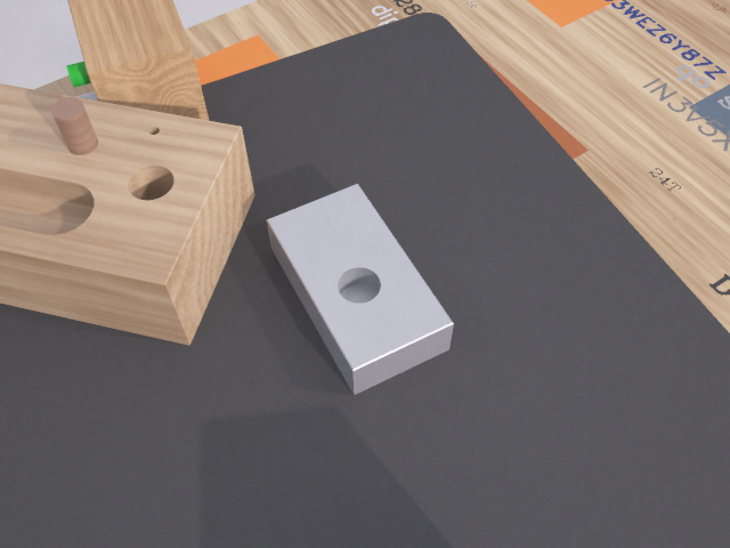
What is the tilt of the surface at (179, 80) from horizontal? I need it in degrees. 90 degrees
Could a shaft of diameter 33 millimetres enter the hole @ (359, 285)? no
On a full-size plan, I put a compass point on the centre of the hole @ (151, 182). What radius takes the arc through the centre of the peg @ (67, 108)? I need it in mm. 38 millimetres
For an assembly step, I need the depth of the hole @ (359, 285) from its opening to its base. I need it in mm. 12 millimetres
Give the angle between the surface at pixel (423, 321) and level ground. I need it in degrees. 0 degrees
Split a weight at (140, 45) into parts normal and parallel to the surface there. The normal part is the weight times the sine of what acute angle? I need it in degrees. 90 degrees
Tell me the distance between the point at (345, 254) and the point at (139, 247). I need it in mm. 80 millimetres
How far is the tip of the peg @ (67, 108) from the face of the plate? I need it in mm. 20 millimetres
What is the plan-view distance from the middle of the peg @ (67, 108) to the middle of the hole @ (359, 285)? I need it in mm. 125 millimetres
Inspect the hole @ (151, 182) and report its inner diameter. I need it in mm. 18 millimetres
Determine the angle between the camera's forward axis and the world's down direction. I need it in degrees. 35 degrees
